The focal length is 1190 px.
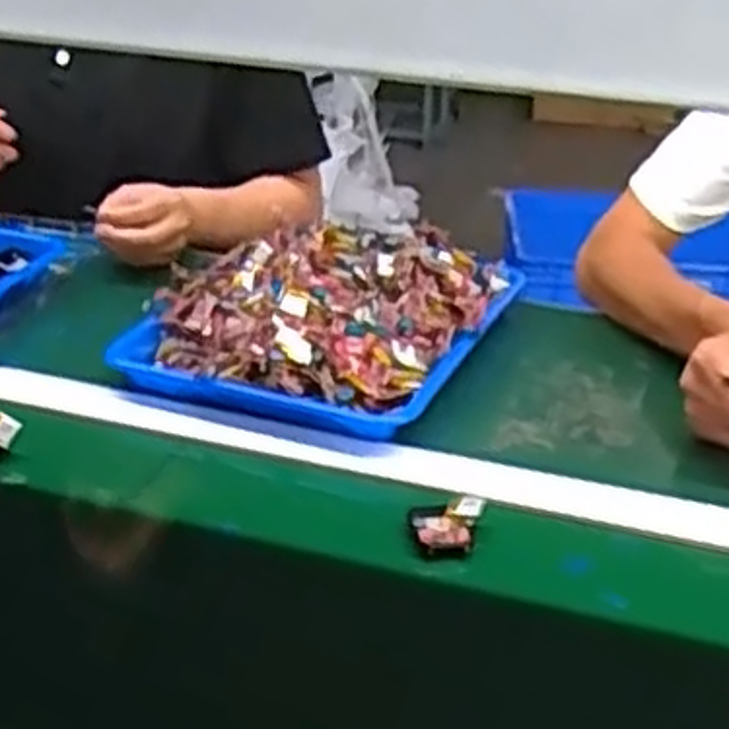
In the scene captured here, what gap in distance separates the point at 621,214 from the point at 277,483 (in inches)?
16.35

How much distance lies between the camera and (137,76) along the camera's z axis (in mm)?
1175

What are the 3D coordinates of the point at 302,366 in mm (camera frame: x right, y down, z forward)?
(-43, 2, 826)

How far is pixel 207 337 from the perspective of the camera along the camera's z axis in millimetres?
866

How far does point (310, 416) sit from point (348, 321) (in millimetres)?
101

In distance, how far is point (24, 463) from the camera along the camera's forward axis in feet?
2.599

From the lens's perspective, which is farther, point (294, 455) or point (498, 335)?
point (498, 335)

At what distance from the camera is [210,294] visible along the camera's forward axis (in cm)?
89.3

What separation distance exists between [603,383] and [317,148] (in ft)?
1.431

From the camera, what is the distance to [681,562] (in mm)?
719

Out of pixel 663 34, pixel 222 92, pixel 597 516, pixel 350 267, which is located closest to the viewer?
pixel 663 34

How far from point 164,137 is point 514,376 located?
1.588 ft

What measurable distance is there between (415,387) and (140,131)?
50.1 centimetres

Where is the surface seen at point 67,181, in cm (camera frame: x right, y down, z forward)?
(-30.6, -18.7, 123.2)

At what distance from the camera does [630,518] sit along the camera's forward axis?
74.6 centimetres

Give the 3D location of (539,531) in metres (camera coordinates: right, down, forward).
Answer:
(0.107, 0.103, 0.731)

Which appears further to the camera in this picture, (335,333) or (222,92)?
(222,92)

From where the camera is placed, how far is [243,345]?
2.789 ft

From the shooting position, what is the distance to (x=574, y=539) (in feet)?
2.393

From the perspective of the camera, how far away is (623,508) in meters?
0.750

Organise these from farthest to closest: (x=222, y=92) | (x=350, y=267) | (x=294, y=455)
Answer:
(x=222, y=92)
(x=350, y=267)
(x=294, y=455)

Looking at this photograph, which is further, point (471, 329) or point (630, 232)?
point (630, 232)

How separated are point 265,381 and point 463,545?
0.199 metres
